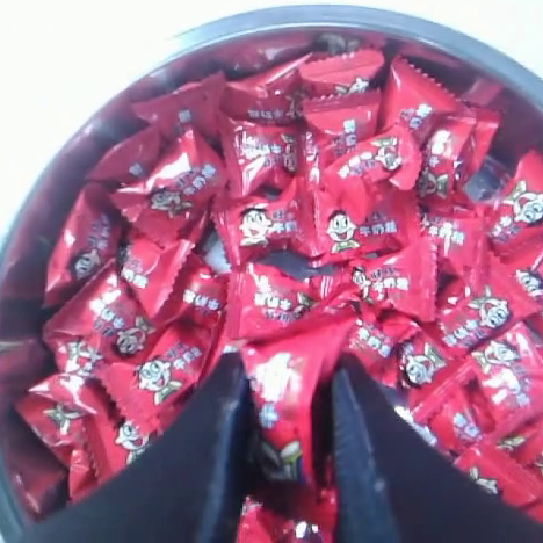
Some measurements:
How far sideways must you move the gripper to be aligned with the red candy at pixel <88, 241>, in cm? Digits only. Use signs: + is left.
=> +6.9
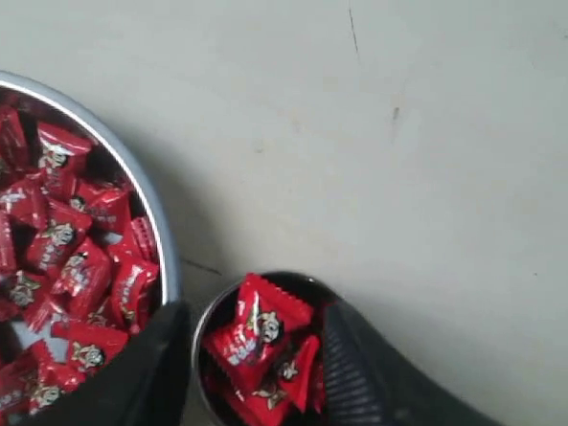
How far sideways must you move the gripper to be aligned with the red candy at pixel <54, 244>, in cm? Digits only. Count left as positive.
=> +10.2
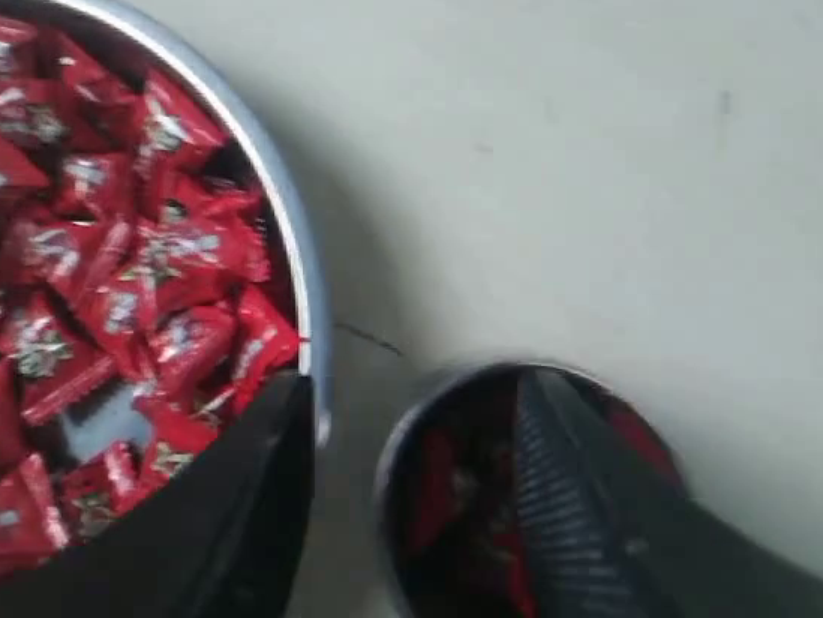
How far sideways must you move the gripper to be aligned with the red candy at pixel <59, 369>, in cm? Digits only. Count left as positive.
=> +10.4
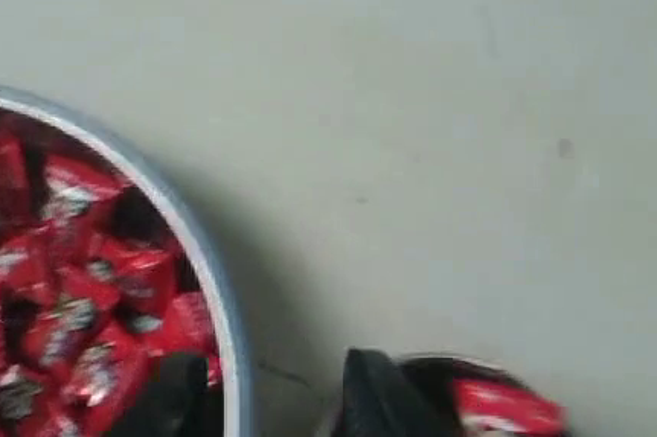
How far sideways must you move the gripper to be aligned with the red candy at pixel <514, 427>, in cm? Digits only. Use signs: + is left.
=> -5.8
